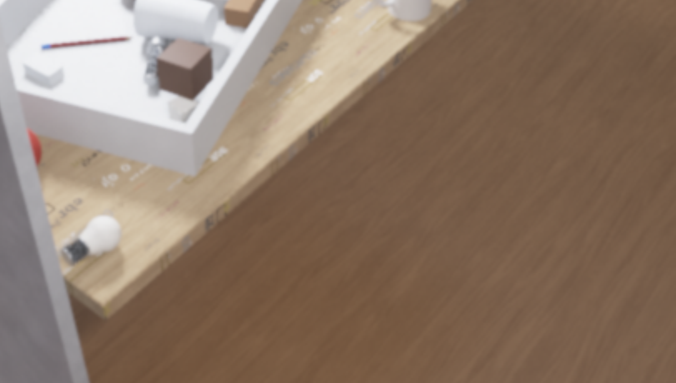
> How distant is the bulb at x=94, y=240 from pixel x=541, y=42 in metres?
Around 1.80 m, point to point.
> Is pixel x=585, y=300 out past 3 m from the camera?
No
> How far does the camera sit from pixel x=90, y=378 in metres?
It's about 1.76 m away.
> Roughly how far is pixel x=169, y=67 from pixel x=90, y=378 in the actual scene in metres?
I get 0.81 m.
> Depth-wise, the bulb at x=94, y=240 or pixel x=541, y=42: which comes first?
I'd say the bulb at x=94, y=240.
